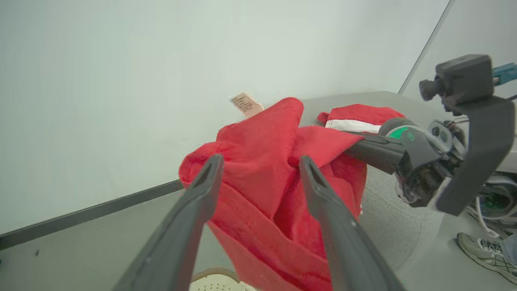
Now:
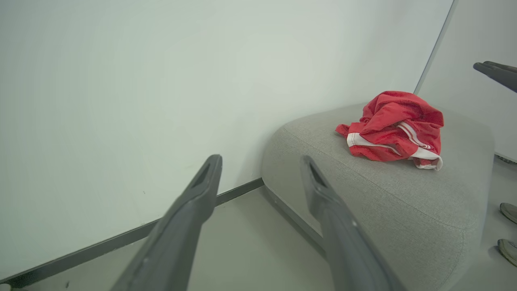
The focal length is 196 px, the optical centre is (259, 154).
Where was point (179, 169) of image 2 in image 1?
[157, 145]
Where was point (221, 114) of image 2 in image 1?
[203, 92]
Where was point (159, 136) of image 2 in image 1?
[136, 109]
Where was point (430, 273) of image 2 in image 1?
[387, 257]
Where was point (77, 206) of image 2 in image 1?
[47, 175]
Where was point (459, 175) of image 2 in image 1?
hidden
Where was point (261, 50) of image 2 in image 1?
[250, 28]
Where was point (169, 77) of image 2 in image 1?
[148, 47]
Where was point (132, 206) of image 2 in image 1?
[106, 179]
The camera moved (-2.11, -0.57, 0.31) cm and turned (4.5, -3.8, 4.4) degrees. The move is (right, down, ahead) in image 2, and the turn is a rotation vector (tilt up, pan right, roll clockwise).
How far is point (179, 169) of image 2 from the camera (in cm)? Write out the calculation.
Same point in image 1: (157, 145)
Lens distortion: small
Corrected for the turn = (157, 145) rotated by (-4.5, 3.8, -4.4) degrees = (173, 168)
Parallax in x = 173 − 179 = -6 px, too small to triangulate
Depth by eye ≈ 59.4 cm
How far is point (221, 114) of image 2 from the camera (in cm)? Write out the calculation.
Same point in image 1: (203, 92)
Lens distortion: small
Corrected for the turn = (203, 92) rotated by (-4.5, 3.8, -4.4) degrees = (214, 113)
Parallax in x = 214 − 221 = -7 px, too small to triangulate
Depth by eye ≈ 57.8 cm
